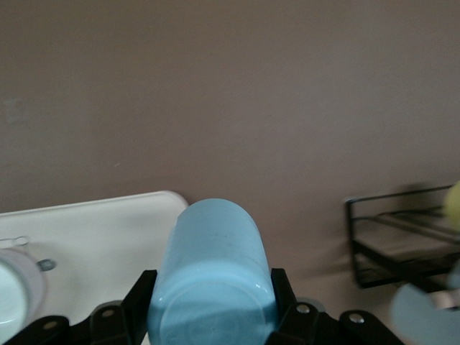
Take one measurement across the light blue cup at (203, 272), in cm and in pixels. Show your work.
Real span: about 5.1 cm
Edge pixels: (159, 272), (269, 272)
Span in the image = 269 - 159 = 110 px
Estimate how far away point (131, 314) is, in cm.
11.9
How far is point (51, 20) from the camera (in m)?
0.36
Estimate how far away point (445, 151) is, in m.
0.41
